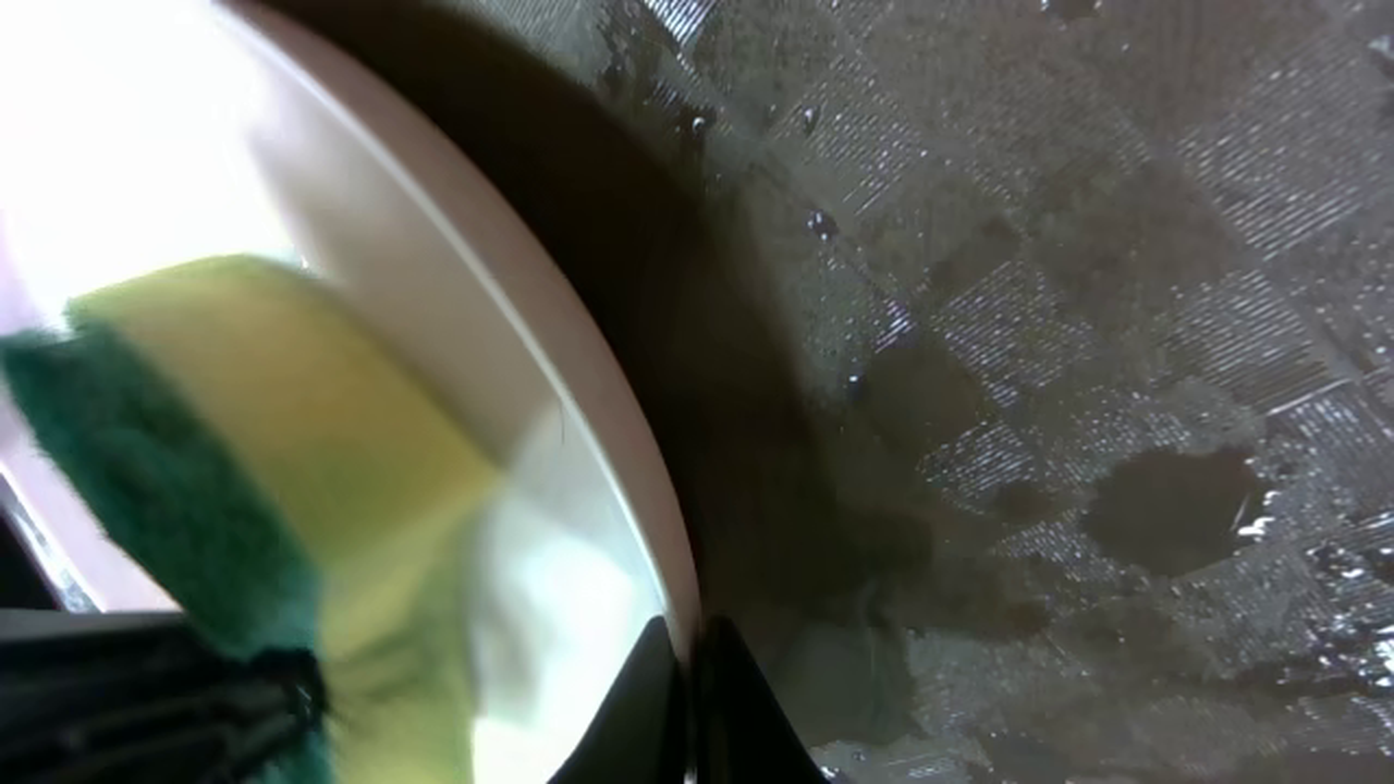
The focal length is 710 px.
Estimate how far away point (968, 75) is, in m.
0.062
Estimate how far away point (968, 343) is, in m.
0.072
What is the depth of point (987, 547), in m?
0.080
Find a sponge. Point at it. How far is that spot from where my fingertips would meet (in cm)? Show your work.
Where the fingertips would meet: at (689, 648), depth ~ 9.5 cm
Sponge: at (268, 464), depth ~ 9.5 cm
Forward = object depth - fingertip depth = 9.5 - 9.5 = 0.0 cm
Right of the fingertips ~ -5.7 cm
Down from the fingertips ~ -2.5 cm
Total distance = sqrt(forward**2 + right**2 + down**2) = sqrt(0.0**2 + (-5.7)**2 + (-2.5)**2) = 6.2 cm
